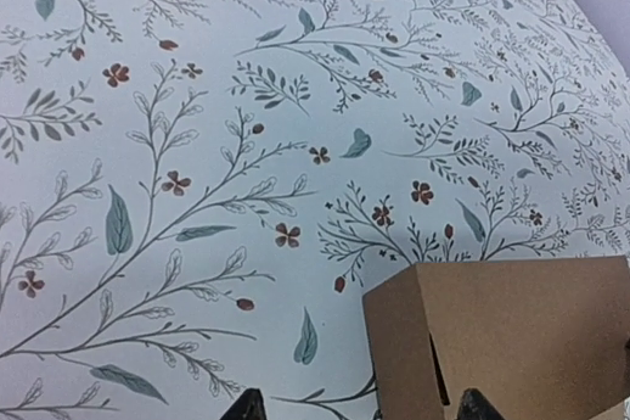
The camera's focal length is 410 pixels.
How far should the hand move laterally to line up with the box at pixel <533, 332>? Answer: 8.2 cm to the right
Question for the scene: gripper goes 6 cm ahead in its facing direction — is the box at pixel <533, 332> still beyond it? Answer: yes
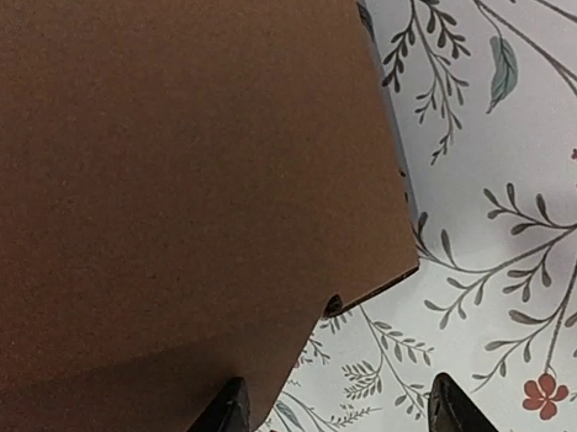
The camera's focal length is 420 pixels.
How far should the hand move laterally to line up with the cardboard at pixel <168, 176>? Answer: 3.4 cm to the left
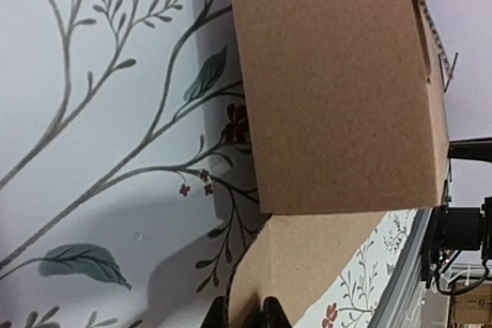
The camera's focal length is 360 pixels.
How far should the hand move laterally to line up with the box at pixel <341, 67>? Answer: 2.4 cm to the right
